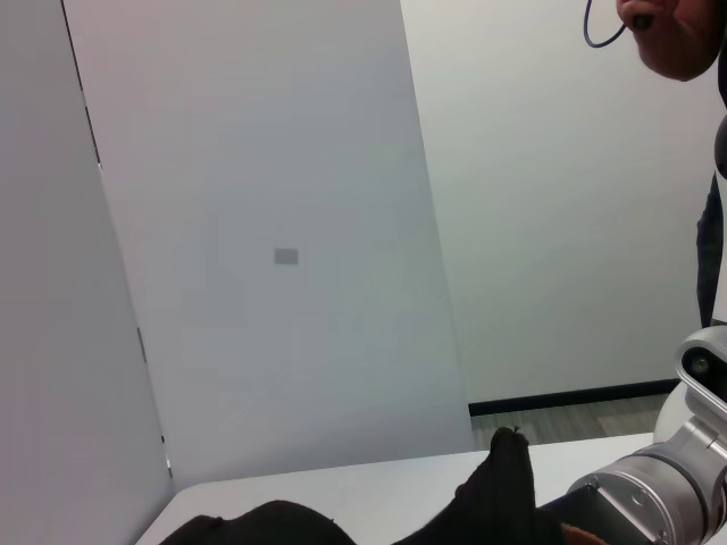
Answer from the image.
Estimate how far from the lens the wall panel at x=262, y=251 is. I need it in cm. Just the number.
87.0
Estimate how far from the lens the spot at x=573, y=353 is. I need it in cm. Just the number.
234.9
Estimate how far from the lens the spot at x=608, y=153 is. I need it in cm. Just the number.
221.3
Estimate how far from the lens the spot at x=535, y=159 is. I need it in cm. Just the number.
222.6
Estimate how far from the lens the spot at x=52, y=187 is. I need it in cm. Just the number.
75.1
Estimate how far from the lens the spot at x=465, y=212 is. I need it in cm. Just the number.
227.3
